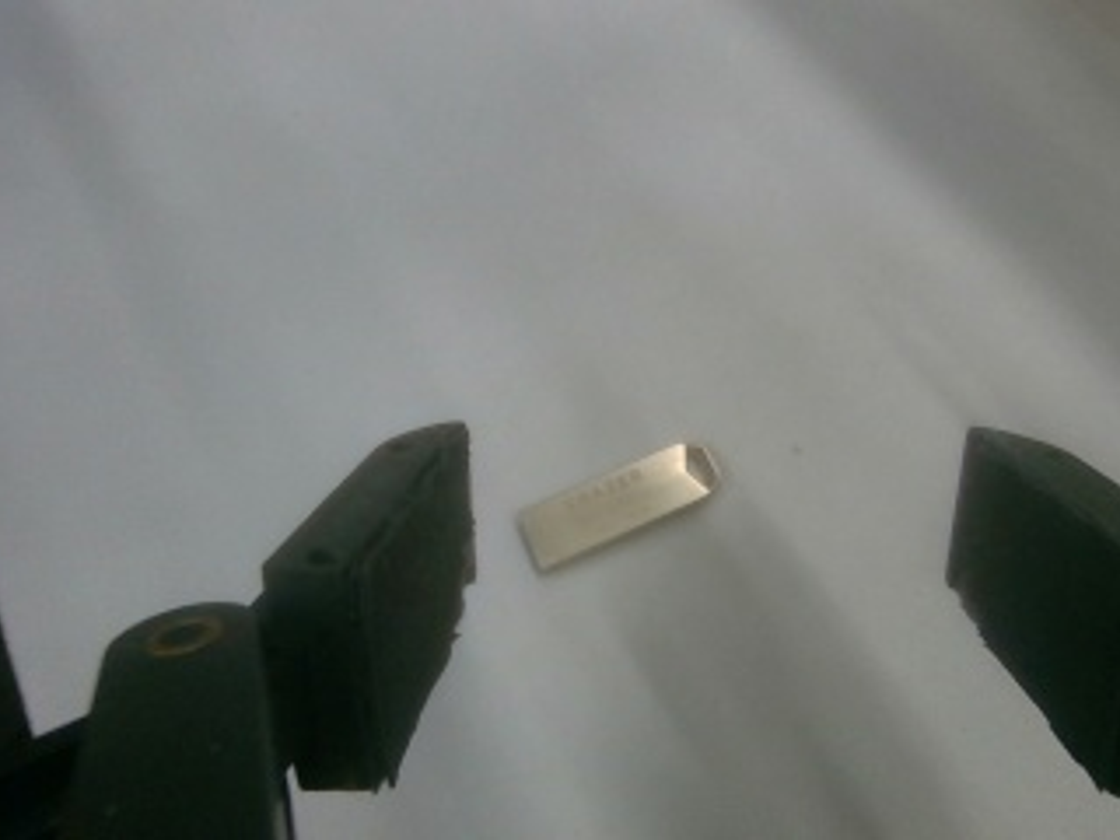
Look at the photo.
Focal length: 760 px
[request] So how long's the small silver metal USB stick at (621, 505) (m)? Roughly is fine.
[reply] 0.04
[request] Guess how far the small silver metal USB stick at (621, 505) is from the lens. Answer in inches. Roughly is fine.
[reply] 6
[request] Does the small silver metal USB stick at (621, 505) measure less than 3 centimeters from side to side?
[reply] Yes
